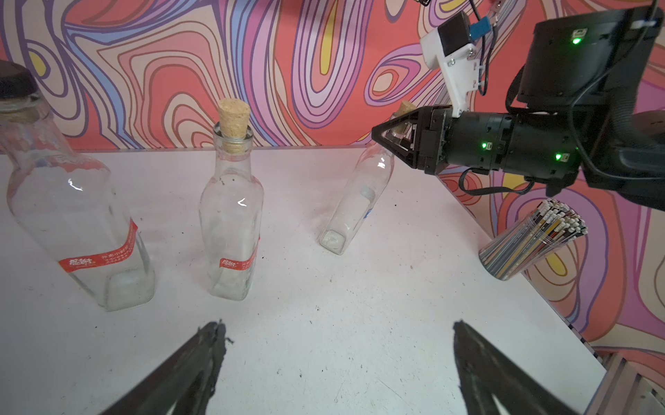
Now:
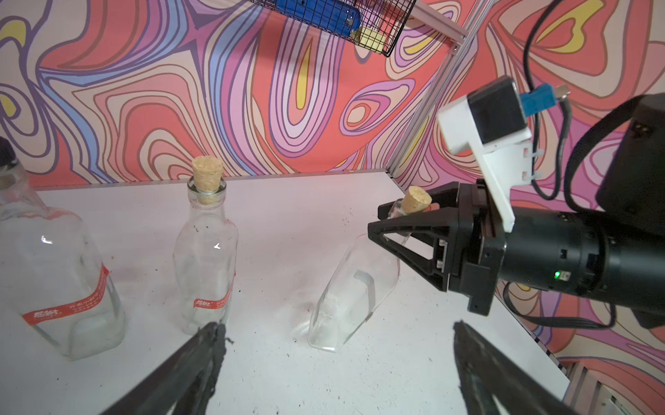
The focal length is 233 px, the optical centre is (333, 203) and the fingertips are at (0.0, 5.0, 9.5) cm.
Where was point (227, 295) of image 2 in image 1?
[252, 258]
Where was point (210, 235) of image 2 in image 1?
[236, 189]
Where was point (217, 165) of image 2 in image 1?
[244, 108]
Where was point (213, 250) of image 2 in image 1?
[239, 207]
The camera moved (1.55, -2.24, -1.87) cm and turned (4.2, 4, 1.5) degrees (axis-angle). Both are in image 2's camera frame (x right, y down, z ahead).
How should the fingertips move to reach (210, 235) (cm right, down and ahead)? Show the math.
Match in image 1: (236, 189)
Lens distortion: small, but non-square pixels can throw off triangulation
Estimated depth ≈ 22.2 cm
Right of the camera ≈ -11.8 cm
Down from the camera ≈ 2.9 cm
Offset = (right, down, depth) - fingertips = (-11.8, 2.9, 22.2) - (0.0, 5.0, 9.5) = (-11.8, -2.1, 12.7) cm
Between the fingers? no
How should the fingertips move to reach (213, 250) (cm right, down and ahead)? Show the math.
Match in image 1: (239, 207)
Lens distortion: small, but non-square pixels can throw off triangulation
Estimated depth ≈ 23.0 cm
Right of the camera ≈ -11.9 cm
Down from the camera ≈ 4.3 cm
Offset = (right, down, depth) - fingertips = (-11.9, 4.3, 23.0) - (0.0, 5.0, 9.5) = (-11.9, -0.7, 13.5) cm
Between the fingers? no
